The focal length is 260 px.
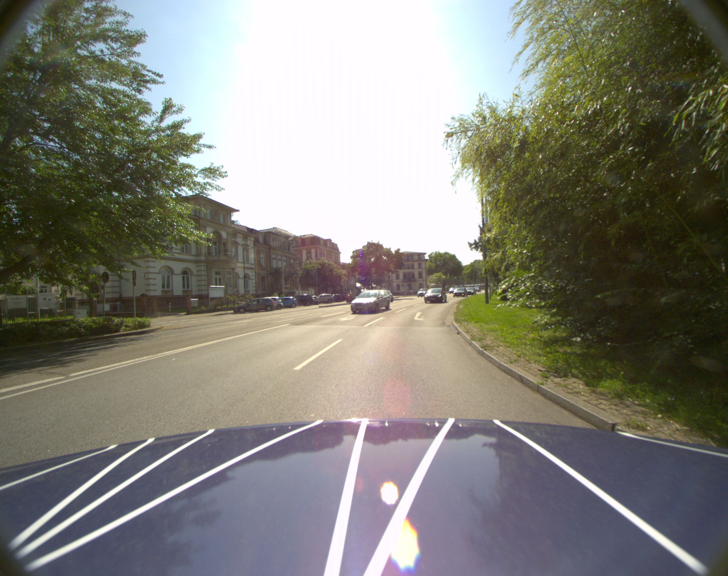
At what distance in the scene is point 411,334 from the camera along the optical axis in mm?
9229

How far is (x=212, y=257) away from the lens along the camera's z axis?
33.9 metres

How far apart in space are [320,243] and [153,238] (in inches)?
2484

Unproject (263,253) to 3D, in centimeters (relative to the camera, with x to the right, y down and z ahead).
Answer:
(-1834, -670, 4601)

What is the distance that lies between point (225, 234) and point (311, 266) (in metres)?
25.7

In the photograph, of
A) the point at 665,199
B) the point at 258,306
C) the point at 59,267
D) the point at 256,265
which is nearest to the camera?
the point at 665,199

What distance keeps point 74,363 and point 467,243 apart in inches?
897

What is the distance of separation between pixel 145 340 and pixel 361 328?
921 cm

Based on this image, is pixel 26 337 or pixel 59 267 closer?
pixel 26 337

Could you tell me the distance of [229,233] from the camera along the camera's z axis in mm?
37220

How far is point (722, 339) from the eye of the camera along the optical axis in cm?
336

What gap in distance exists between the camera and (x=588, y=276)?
17.2 ft

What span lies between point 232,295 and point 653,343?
37.8m

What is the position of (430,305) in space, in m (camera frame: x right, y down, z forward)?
(5.91, 1.32, 23.40)

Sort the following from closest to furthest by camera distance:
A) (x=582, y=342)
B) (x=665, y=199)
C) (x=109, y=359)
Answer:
(x=665, y=199)
(x=582, y=342)
(x=109, y=359)

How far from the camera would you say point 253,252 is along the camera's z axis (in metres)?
43.5

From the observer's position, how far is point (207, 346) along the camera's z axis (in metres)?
8.49

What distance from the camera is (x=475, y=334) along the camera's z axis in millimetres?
7963

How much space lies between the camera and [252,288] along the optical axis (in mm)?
42669

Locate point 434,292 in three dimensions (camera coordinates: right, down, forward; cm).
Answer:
(751, 22, 2804)

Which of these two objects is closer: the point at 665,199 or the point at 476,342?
the point at 665,199

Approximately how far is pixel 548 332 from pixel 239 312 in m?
26.2

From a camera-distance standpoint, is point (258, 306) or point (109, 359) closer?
point (109, 359)
